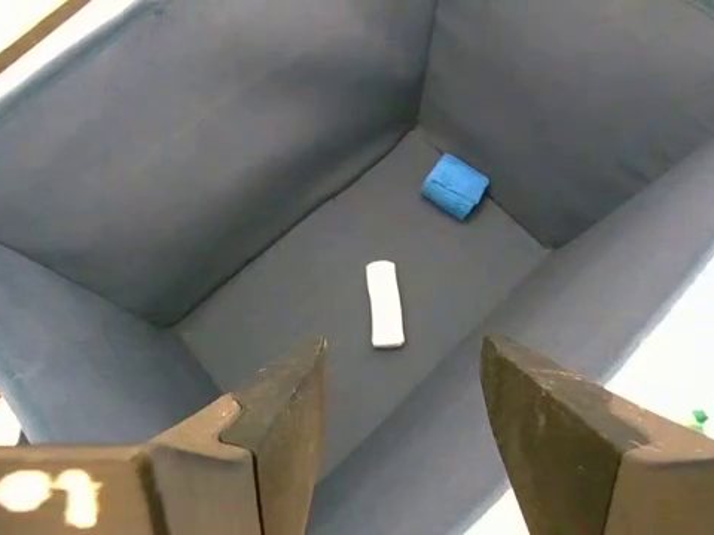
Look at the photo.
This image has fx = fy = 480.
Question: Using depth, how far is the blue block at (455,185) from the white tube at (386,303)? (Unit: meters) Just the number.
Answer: 0.135

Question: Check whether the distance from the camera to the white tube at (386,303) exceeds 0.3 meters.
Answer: Yes

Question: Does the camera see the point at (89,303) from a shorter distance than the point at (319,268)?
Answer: Yes

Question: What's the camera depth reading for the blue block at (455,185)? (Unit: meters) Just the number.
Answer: 0.468

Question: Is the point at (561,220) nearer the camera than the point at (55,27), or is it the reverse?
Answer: point at (561,220)

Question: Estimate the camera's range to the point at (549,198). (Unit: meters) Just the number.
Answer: 0.433

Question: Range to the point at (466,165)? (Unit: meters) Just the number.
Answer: 0.481

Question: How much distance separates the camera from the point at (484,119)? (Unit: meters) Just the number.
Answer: 0.438

